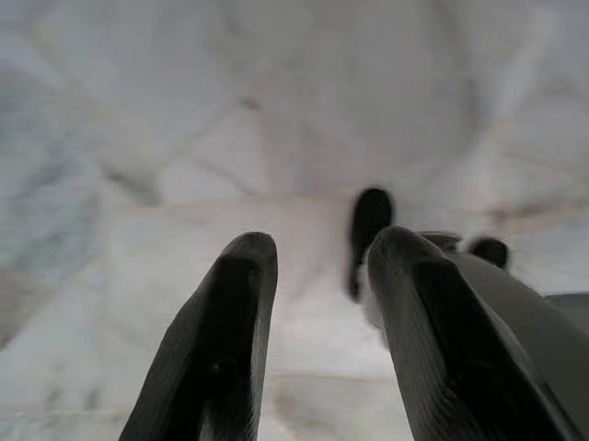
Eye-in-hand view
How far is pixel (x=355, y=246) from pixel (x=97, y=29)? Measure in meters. Approx. 0.674 m.
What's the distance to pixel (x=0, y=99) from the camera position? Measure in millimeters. Approx. 763 mm.
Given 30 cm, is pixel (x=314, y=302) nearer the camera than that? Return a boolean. False
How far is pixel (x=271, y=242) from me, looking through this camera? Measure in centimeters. Approx. 8.4 cm.
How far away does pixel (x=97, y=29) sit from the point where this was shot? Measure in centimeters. Approx. 75.6 cm.
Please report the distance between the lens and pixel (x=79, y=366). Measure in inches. Approx. 27.8 in.
